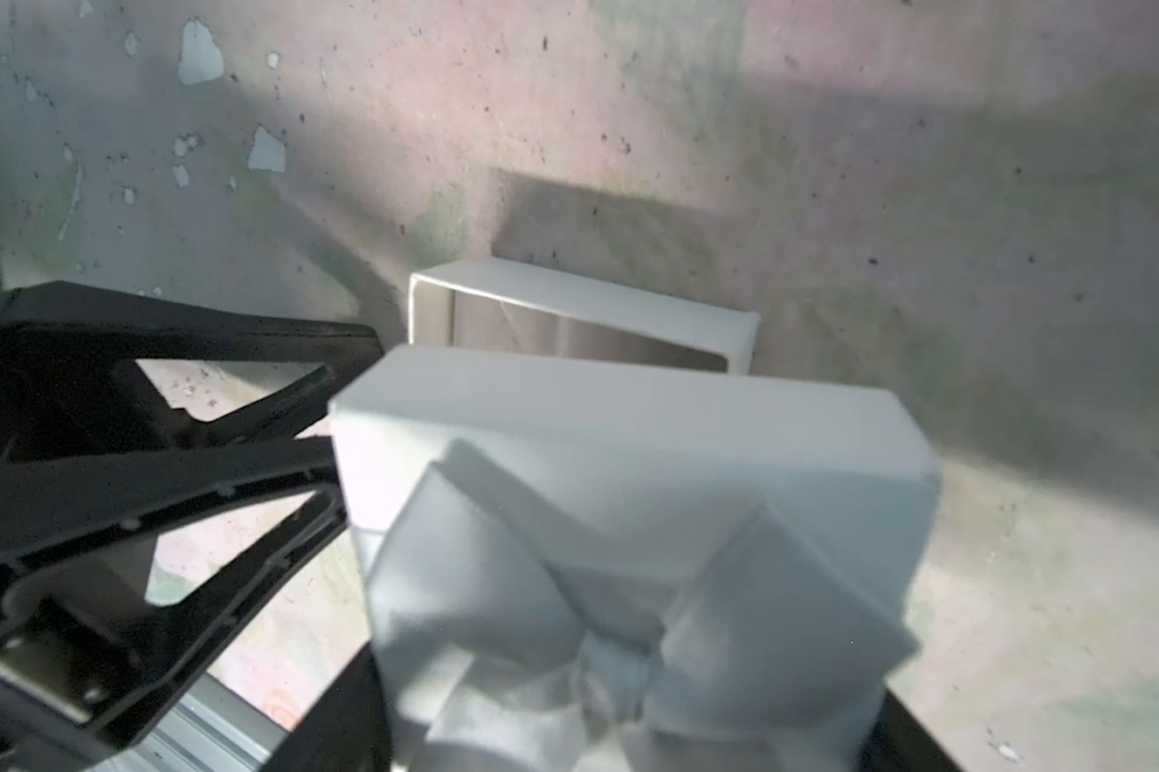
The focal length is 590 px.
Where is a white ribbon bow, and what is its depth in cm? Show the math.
Position in the image: (764, 677)
Edges: (373, 633), (879, 694)
Apparent size = √((879 − 373)² + (694 − 633)²) = 510 px
Physical size ≈ 5.9 cm
Depth = focal length × physical size ÷ apparent size = 590 × 5.9 ÷ 510 = 6.8 cm
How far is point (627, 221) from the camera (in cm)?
14.0
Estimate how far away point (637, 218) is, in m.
0.14
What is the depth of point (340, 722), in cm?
7.5
